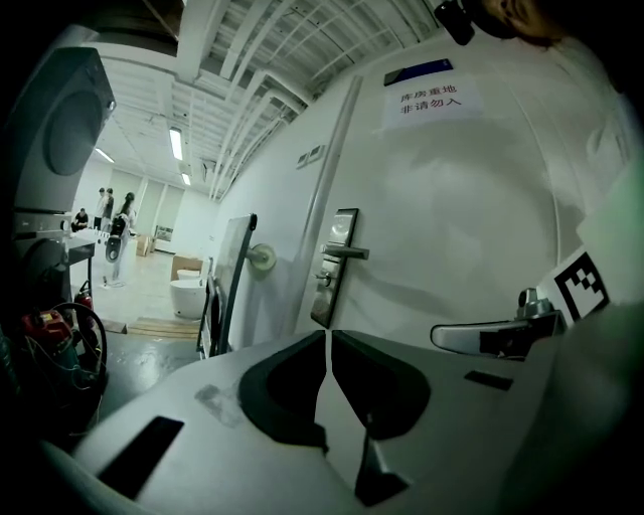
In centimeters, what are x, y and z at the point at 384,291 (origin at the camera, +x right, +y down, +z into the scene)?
(12.7, 7.4, 30.6)

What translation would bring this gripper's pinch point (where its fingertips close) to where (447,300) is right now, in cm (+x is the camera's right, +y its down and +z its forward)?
(20.9, 2.4, 11.1)

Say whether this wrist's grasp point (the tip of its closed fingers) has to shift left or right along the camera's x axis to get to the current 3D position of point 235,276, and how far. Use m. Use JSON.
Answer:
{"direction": "left", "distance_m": 0.355}

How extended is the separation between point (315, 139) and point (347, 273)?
0.756m

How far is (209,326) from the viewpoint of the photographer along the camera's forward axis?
24.56 inches

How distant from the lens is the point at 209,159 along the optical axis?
2.545 m

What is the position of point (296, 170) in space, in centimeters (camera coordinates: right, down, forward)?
(-15.6, -47.7, 77.2)

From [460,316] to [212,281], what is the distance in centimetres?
105.2

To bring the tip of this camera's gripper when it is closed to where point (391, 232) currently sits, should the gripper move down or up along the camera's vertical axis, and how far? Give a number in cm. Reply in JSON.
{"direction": "up", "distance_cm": 10.5}

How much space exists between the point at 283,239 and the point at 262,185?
806mm

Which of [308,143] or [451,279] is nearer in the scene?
[451,279]

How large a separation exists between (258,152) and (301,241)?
211.1cm

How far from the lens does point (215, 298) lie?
1.979 ft

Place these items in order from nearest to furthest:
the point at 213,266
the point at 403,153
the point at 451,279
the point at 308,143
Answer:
the point at 451,279 → the point at 403,153 → the point at 308,143 → the point at 213,266

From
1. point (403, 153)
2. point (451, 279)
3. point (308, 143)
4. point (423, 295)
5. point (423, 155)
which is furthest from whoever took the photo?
point (308, 143)

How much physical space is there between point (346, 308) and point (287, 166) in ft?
3.049

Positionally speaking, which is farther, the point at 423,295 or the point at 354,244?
the point at 354,244

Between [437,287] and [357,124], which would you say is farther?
[357,124]

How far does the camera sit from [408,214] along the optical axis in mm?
299

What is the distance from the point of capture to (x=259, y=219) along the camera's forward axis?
39.77 inches

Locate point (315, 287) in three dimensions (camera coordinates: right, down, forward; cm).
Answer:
(-2.7, 9.0, 43.9)

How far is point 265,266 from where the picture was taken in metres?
0.676

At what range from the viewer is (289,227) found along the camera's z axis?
672 millimetres

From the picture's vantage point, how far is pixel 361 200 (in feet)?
1.275

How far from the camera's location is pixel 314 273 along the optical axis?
452 millimetres

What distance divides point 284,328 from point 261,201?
3.111ft

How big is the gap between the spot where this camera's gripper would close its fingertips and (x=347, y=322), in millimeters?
266
